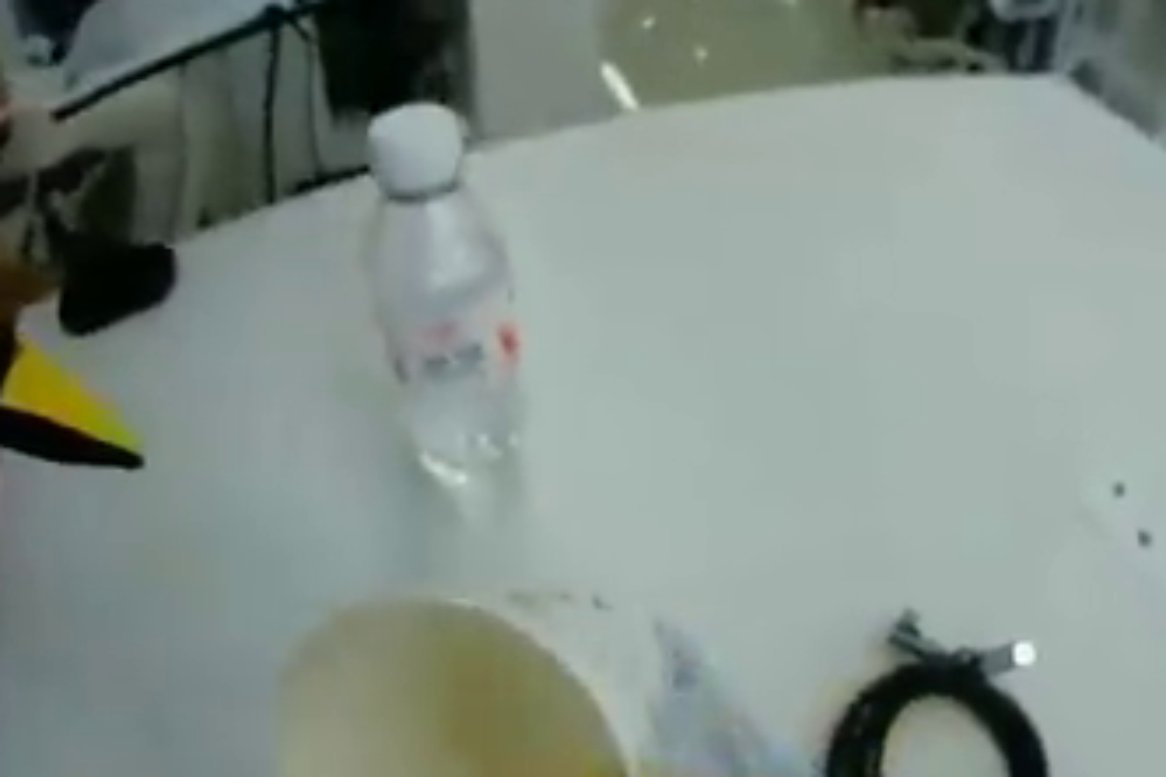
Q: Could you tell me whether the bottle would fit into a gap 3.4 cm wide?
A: No.
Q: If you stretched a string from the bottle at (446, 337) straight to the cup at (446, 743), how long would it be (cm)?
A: Best guess: 18 cm.
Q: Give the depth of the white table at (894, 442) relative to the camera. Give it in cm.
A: The camera is 38 cm from the white table.
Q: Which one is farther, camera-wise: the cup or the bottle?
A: My answer is the bottle.
